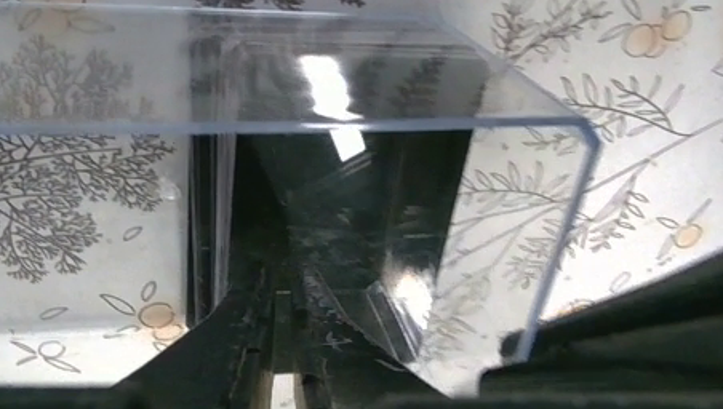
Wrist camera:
[request] What is the distance between the camera and the surface at (565, 389)? Report lengths in millimetres. Just the number.
[reply] 123
[request] How much distance separates the camera from the surface at (293, 59)? Report lengths in millimetres. Just the number.
[reply] 143
[request] Say the depth of the surface at (347, 27). Report lengths in millimetres. Just the number.
[reply] 157
[request] Distance of the surface at (157, 275) from the lens? Report lengths in millimetres. Just the number.
[reply] 182
